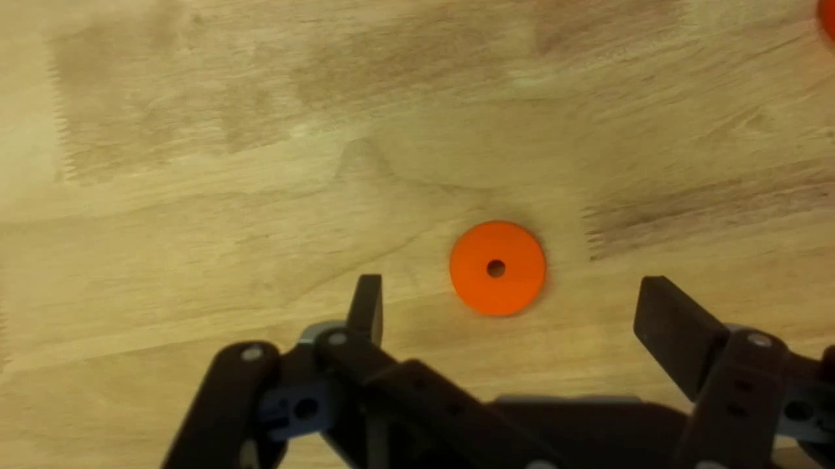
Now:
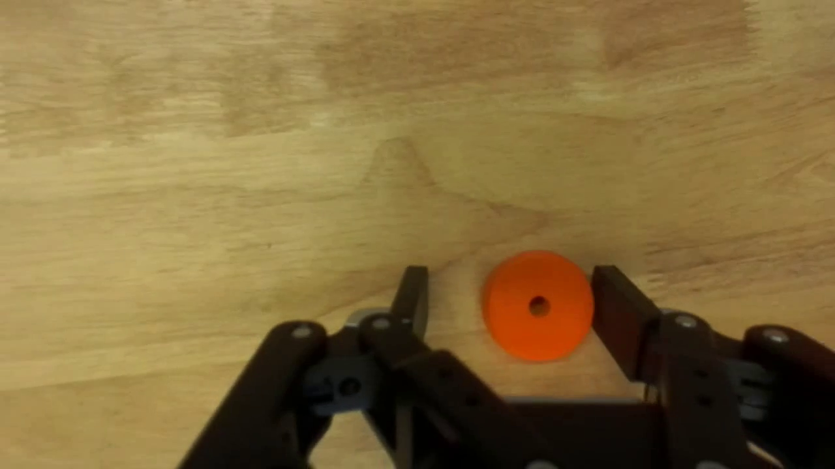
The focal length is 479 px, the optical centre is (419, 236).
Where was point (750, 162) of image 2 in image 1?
[682, 123]
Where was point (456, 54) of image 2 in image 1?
[404, 61]
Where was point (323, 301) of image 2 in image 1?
[311, 277]
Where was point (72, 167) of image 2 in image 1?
[122, 189]
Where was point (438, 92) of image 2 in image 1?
[390, 95]
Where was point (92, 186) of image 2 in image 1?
[137, 202]
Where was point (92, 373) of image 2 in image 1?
[150, 343]
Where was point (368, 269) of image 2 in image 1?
[345, 249]
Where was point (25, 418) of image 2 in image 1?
[108, 378]
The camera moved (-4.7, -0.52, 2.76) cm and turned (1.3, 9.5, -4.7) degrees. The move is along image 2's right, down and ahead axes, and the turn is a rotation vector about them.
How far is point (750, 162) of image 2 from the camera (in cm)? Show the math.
Match in image 1: (682, 123)
Lens distortion: small
Corrected for the turn = (682, 123) rotated by (-1.3, -9.5, 4.7) degrees = (593, 159)
Disparity in x = 593 - 750 = -157 px
Pixels from centre = 593 - 419 = 174 px
Depth = (focal length · move right - pixels from centre · move ahead) / disparity = (479 · (-4.7) - 174 · 2.76) / (-157) = (-2251.3 - 480.24) / (-157) = -2731.54 / (-157) = 17.4 cm
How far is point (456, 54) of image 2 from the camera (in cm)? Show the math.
Match in image 1: (404, 61)
Lens distortion: small
Corrected for the turn = (404, 61) rotated by (-1.3, -9.5, 4.7) degrees = (338, 67)
Disparity in x = 338 - 456 = -118 px
Pixels from centre = 338 - 419 = -81 px
Depth = (focal length · move right - pixels from centre · move ahead) / disparity = (479 · (-4.7) - (-81) · 2.76) / (-118) = (-2251.3 - (-223.56)) / (-118) = -2027.74 / (-118) = 17.2 cm
